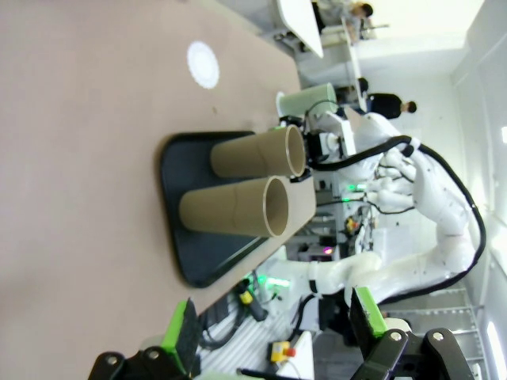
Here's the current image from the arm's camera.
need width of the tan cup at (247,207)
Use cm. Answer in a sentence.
The breadth of the tan cup at (247,207) is about 7.0 cm.

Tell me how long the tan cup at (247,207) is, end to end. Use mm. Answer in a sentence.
Physically, the tan cup at (247,207) is about 169 mm in length.

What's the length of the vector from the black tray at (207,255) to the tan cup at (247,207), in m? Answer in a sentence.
The real-world distance between the black tray at (207,255) and the tan cup at (247,207) is approximately 0.178 m.

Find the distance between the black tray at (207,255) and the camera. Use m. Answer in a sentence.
The camera is separated from the black tray at (207,255) by 0.505 m.

